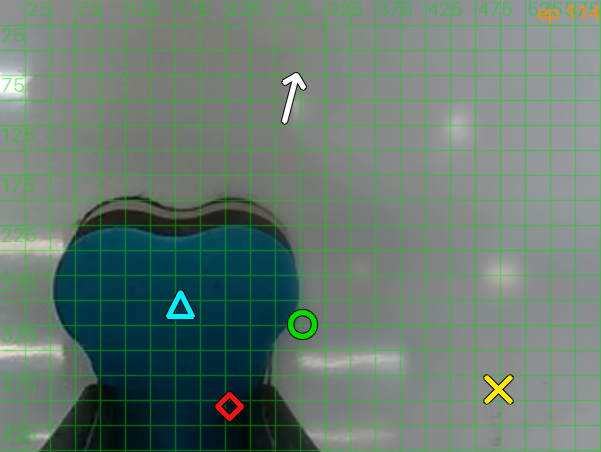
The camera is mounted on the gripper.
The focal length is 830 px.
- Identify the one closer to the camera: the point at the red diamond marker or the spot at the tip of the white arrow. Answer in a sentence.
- The point at the red diamond marker sits closer.
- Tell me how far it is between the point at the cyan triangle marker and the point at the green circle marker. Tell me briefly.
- About 4.2in.
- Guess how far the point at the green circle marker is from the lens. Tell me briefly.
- Roughly 9.6in from the viewpoint.
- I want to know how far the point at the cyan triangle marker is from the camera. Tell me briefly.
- Looks like 5.5in.
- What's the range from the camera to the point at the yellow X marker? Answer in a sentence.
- I'd say 9.5in.
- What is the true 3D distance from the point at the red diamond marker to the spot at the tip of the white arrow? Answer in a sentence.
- It's about 5.9in.
